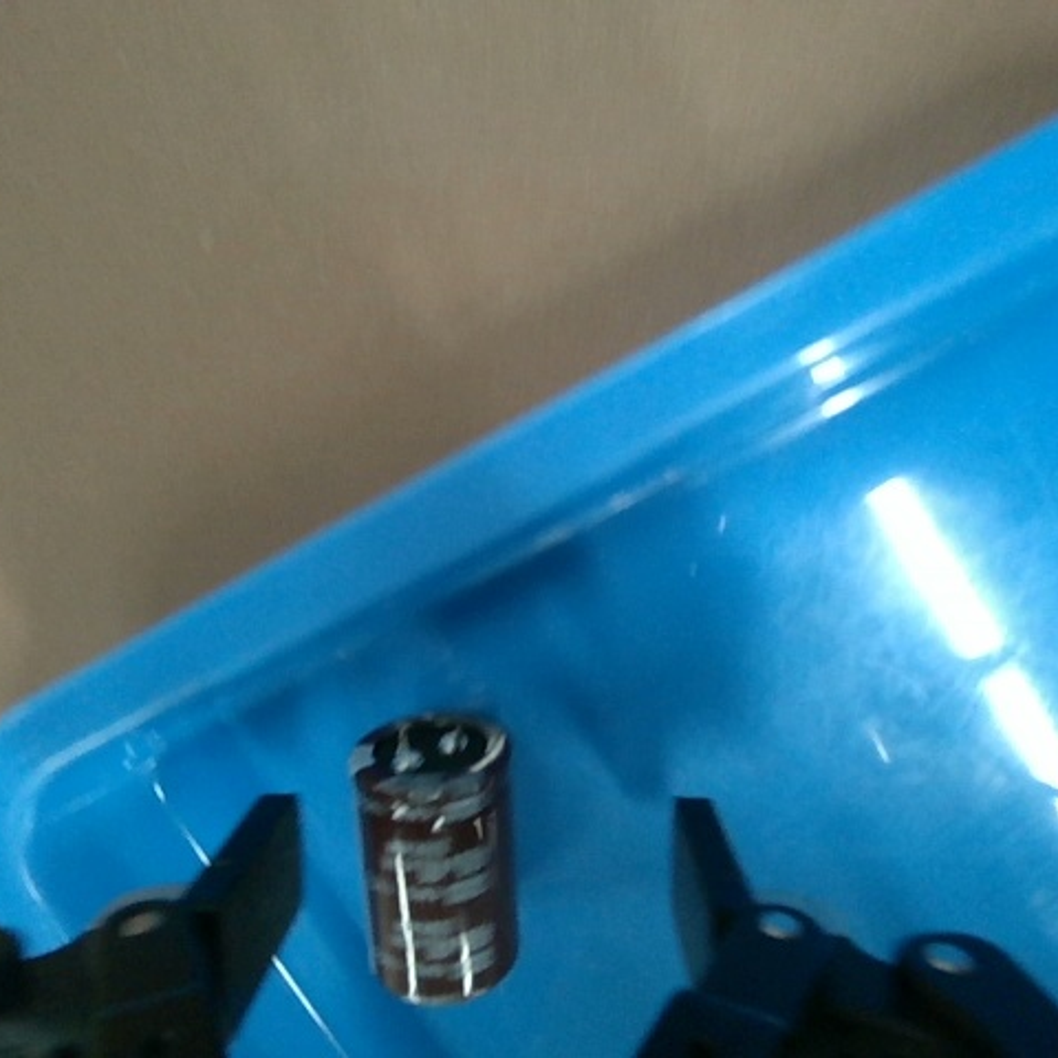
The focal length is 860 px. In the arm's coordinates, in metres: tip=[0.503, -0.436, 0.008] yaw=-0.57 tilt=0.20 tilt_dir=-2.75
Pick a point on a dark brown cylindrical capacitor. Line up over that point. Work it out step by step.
Dark brown cylindrical capacitor: pixel (437, 862)
Going straight down, the gripper lands at: (484, 861)
Offset right in the picture ≈ -0.002 m
Offset up in the picture ≈ 0.018 m
Picture right, in the arm's axes = (cos(yaw), sin(yaw)) = (cos(-0.57), sin(-0.57)) = (0.842, -0.540)
Picture up, in the arm's axes = (-sin(yaw), cos(yaw)) = (0.540, 0.842)
Move = offset right × picture right + offset up × picture up = -0.002 × (0.842, -0.540) + 0.018 × (0.540, 0.842) = (0.008, 0.016) m
Goal = tip + move = (0.503, -0.436) + (0.008, 0.016) = (0.511, -0.420) m
Length of the move = √(0.008² + 0.016²) = 0.018 m
Lined up before moving (within 0.02 m)? 0.018 < 0.02, so yes
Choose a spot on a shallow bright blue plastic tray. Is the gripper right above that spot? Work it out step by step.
Shallow bright blue plastic tray: pixel (752, 441)
Going straight down, the gripper lands at: (484, 861)
Offset right in the picture ≈ 0.049 m
Offset up in the picture ≈ 0.080 m
Picture right, in the arm's axes = (cos(yaw), sin(yaw)) = (cos(-0.57), sin(-0.57)) = (0.842, -0.540)
Picture up, in the arm's axes = (-sin(yaw), cos(yaw)) = (0.540, 0.842)
Move = offset right × picture right + offset up × picture up = 0.049 × (0.842, -0.540) + 0.080 × (0.540, 0.842) = (0.084, 0.041) m
Goal = tip + move = (0.503, -0.436) + (0.084, 0.041) = (0.587, -0.395) m
Length of the move = √(0.084² + 0.041²) = 0.093 m
Lined up (within 0.02 m)? 0.093 ≥ 0.02, so no
